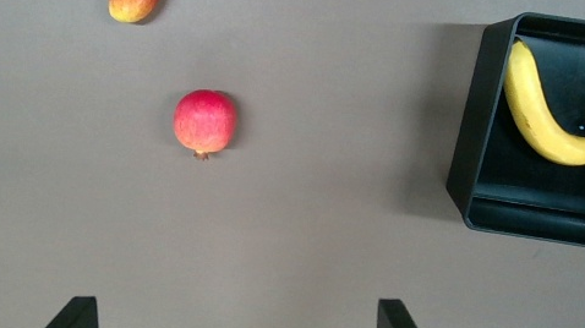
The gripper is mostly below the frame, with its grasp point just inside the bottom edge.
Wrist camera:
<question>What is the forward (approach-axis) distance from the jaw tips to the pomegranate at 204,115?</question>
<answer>Roughly 405 millimetres</answer>
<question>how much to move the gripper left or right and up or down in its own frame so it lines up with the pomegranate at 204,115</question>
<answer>Left 64 millimetres; up 61 millimetres</answer>
